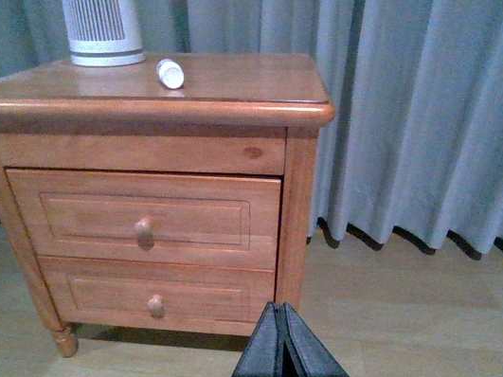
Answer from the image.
depth to the drawer @ 216,222: 52.4 cm.
longest extent of the drawer @ 216,222: 37.3 cm.
